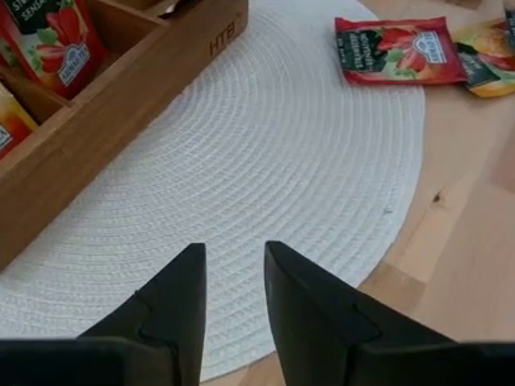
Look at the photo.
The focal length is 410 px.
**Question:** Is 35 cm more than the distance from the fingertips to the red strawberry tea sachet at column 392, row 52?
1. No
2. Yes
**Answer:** 2

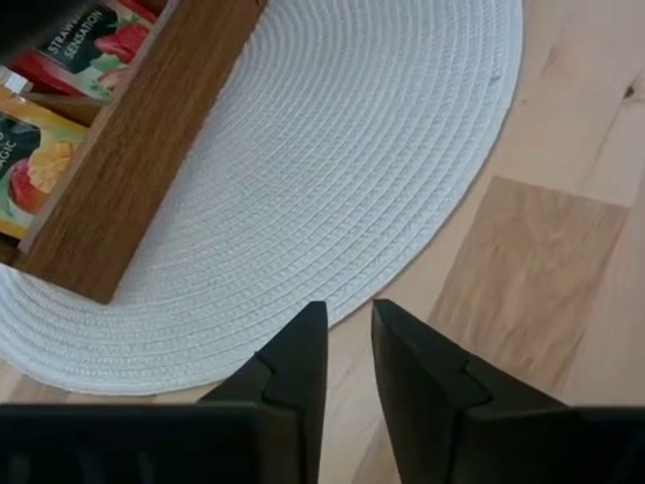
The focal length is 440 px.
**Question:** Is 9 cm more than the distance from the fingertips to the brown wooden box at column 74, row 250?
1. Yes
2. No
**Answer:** 2

